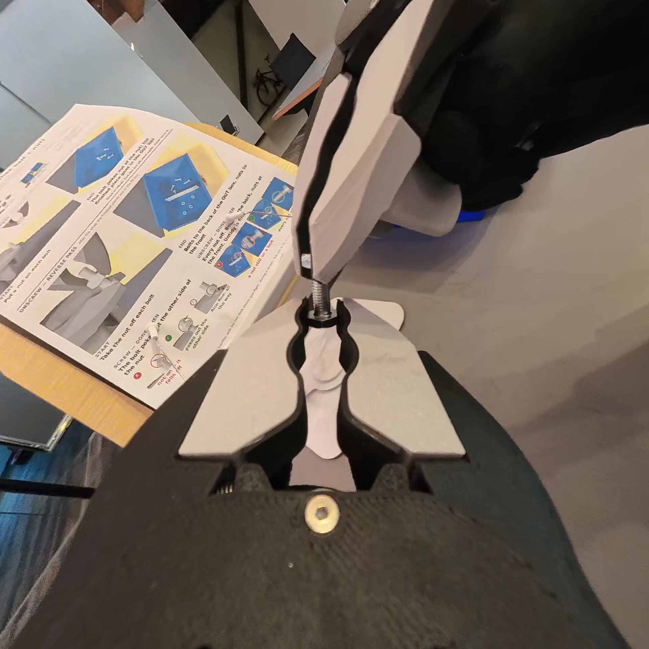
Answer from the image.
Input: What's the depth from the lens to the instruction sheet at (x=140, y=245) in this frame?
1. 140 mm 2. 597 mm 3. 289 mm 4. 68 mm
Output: 3
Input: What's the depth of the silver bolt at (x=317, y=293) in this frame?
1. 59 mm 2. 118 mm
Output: 2
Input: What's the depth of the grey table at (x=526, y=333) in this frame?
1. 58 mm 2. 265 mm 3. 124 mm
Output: 2
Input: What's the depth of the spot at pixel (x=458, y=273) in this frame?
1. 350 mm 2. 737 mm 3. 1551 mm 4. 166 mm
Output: 1
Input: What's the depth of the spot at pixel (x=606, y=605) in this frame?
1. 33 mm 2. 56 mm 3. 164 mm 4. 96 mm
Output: 3
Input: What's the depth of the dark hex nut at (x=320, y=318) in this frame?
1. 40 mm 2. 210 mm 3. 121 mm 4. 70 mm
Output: 3
